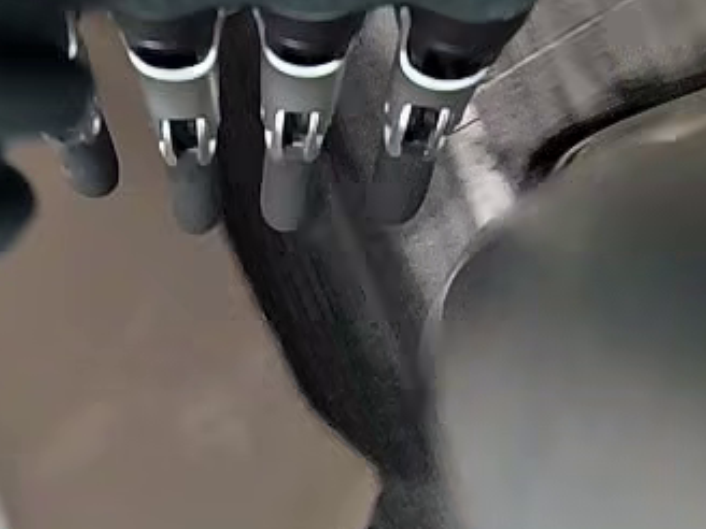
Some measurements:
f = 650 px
camera-nearest of the point at [308, 256] and the point at [427, 127]: The point at [427, 127]
